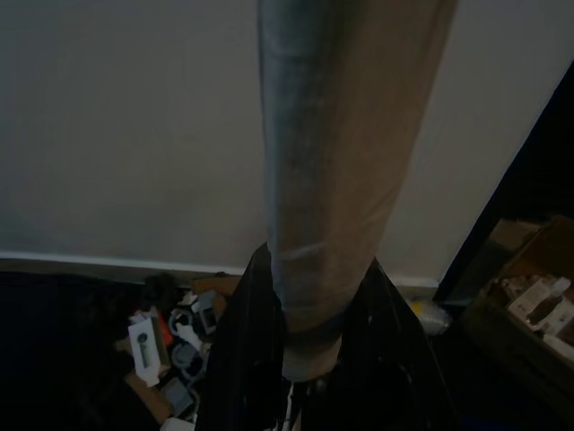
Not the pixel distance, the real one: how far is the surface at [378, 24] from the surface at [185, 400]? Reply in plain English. Around 26.8 inches.
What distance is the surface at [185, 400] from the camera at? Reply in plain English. Roughly 23.9 inches from the viewpoint.
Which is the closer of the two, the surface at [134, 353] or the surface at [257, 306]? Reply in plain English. The surface at [257, 306] is nearer.
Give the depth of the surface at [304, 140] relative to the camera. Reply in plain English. Close to 2.4 inches.
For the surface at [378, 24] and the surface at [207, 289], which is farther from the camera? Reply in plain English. the surface at [207, 289]
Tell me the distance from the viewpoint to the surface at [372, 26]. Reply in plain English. I'd say 2.0 inches.
